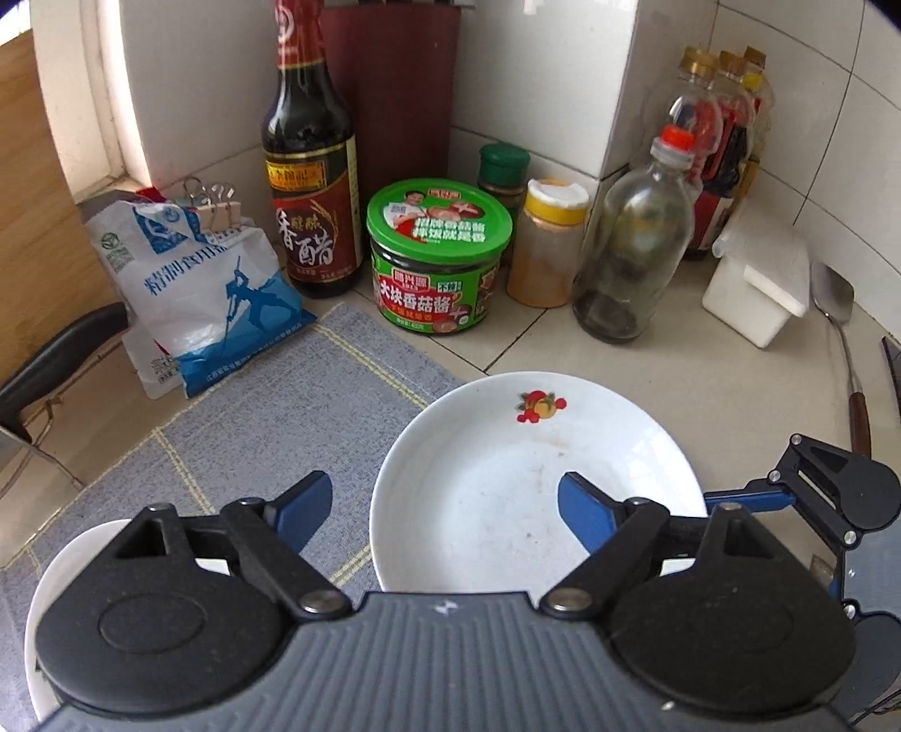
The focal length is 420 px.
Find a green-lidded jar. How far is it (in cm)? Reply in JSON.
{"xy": [439, 235], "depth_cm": 26.4}
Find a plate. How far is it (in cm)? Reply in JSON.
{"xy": [464, 514], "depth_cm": 22.4}
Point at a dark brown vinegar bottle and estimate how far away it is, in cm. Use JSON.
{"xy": [308, 125], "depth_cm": 22.8}
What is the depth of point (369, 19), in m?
0.21
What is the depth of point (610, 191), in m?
0.25
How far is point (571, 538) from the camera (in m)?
0.21
